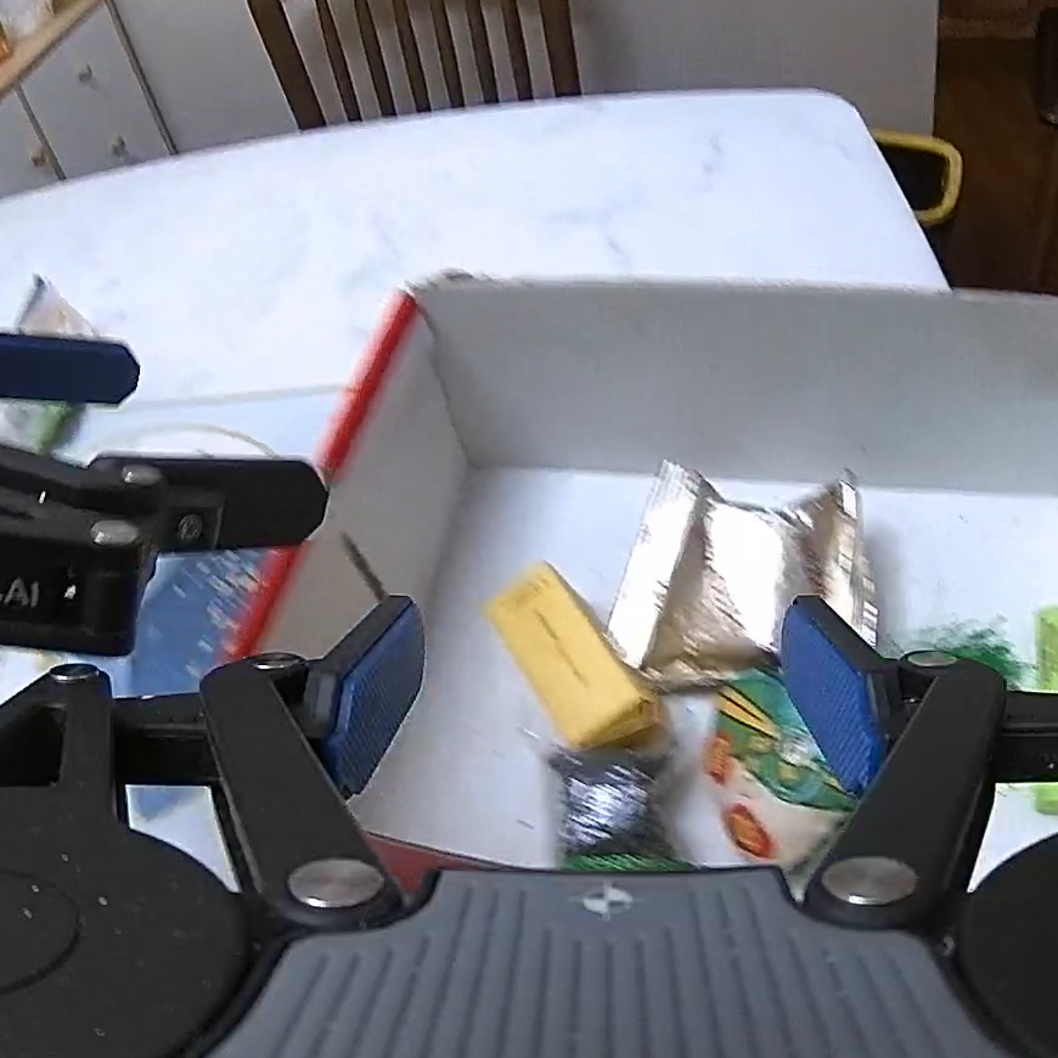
Euclidean distance the yellow carton seen at column 572, row 670 to the wooden chair seen at column 420, row 7: 1118 mm
closer one (the silver foil packet, the wooden chair): The silver foil packet
breadth of the yellow carton: 33 mm
viewer distance to the yellow carton: 312 mm
